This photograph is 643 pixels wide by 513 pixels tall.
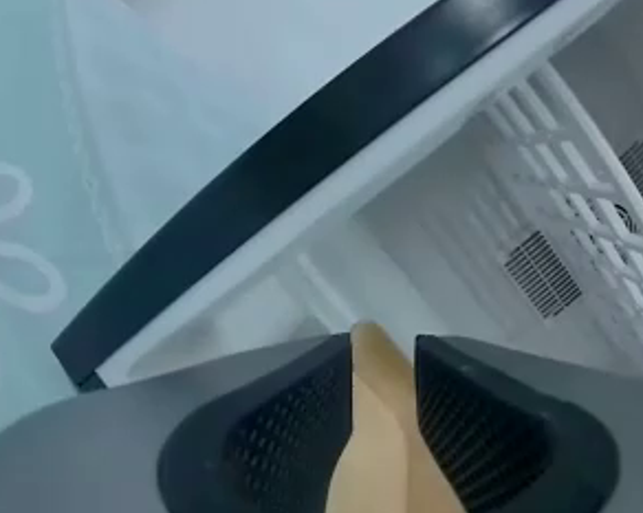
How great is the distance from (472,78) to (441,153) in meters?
0.21

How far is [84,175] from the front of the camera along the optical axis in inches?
9.22

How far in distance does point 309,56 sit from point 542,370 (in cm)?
75.9

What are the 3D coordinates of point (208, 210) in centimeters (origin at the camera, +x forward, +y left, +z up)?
(9.9, 3.4, 1.3)

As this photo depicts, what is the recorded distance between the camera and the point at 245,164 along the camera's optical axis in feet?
0.30

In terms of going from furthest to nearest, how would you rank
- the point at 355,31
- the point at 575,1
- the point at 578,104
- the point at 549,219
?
the point at 355,31 > the point at 549,219 > the point at 578,104 > the point at 575,1

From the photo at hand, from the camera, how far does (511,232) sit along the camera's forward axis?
27.4 centimetres

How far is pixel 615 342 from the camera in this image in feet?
0.92

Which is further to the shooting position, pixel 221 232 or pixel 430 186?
pixel 430 186

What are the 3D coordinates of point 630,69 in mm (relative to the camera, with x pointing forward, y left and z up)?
(194, -292, 164)

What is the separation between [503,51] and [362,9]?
721mm

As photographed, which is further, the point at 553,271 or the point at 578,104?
the point at 553,271

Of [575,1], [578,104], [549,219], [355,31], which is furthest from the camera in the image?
[355,31]

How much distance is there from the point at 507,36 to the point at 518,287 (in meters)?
0.28

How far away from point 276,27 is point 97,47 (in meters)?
0.49

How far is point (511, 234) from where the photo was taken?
0.28 metres

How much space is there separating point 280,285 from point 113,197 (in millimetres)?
150

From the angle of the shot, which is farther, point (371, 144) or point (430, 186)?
point (430, 186)

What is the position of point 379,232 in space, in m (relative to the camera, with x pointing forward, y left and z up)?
(0.301, -0.052, 0.021)

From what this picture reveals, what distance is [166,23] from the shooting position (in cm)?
72.1

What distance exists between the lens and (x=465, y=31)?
6.9 centimetres

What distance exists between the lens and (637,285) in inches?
6.11

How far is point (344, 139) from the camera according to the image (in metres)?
0.08
